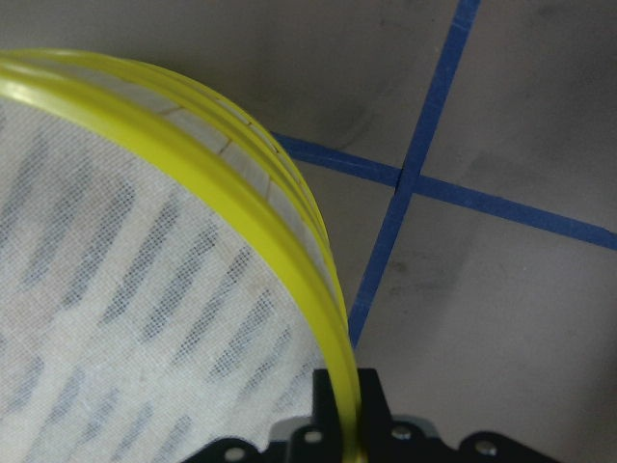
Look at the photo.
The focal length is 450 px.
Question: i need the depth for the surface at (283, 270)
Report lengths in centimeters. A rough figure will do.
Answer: Seen from the camera, the surface at (283, 270) lies at a depth of 11 centimeters.

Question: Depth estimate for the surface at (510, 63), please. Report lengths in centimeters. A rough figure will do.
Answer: Seen from the camera, the surface at (510, 63) lies at a depth of 22 centimeters.

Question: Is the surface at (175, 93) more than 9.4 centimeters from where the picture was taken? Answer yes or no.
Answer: Yes

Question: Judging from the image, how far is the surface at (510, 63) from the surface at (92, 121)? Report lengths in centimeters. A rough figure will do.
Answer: As the crow flies, the surface at (510, 63) to the surface at (92, 121) is 20 centimeters.

